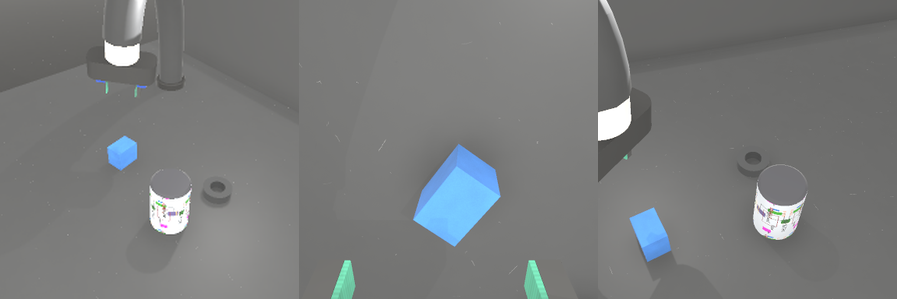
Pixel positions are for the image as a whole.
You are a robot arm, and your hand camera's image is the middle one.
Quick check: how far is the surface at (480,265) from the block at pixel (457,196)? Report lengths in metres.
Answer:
0.115 metres
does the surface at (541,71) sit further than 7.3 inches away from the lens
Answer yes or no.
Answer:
yes
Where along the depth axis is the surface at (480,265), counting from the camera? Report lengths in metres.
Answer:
0.299 metres from the camera.
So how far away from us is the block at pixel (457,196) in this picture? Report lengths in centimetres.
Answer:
Roughly 22.0 centimetres from the viewpoint.
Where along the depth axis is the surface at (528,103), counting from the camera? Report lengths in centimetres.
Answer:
It's 24.4 centimetres away.
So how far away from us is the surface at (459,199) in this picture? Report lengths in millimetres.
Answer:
It's 221 millimetres away.
